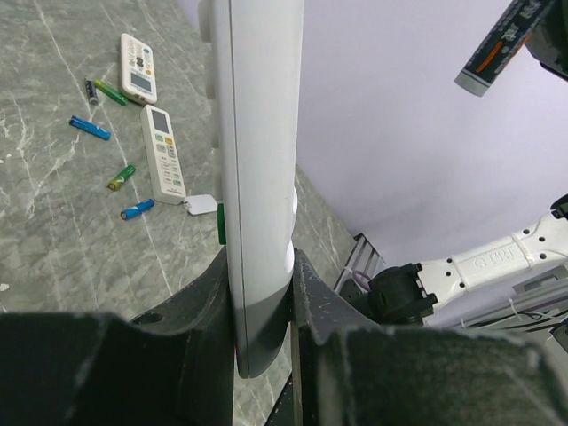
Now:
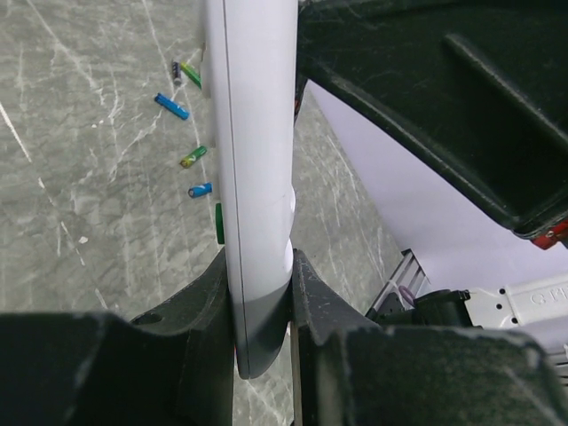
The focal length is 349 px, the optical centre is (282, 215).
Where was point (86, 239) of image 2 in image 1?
[7, 285]
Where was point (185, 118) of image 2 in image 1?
[107, 138]
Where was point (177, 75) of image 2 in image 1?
[93, 94]
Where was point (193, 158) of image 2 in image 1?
[122, 179]
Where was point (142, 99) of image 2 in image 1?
[55, 125]
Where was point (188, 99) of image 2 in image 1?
[108, 118]
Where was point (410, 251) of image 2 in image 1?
[362, 235]
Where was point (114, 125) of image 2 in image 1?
[25, 157]
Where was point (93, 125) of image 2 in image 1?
[0, 161]
